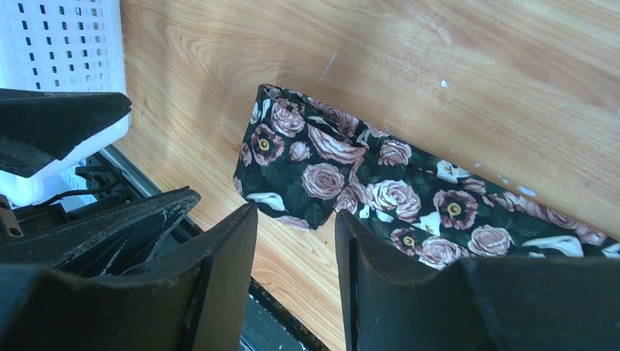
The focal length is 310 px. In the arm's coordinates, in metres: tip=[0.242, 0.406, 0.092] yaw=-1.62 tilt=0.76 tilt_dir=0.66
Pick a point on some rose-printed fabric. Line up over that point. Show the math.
Rose-printed fabric: pixel (324, 164)
Spot straight below the gripper: (322, 193)
Error right in the image ≈ -0.001 m
Error up in the image ≈ 0.016 m
Image right, in the arm's axes = (cos(yaw), sin(yaw)) = (cos(-1.62), sin(-1.62)) = (-0.049, -0.999)
Image up, in the arm's axes = (-sin(yaw), cos(yaw)) = (0.999, -0.049)
Move = error right × image right + error up × image up = -0.001 × (-0.049, -0.999) + 0.016 × (0.999, -0.049) = (0.016, 0.000) m
New position = tip + move = (0.242, 0.406) + (0.016, 0.000) = (0.258, 0.406) m
Length of the move = √(0.016² + 0.000²) = 0.016 m
Lined up before moving (within 0.02 m)? 0.016 < 0.02, so yes
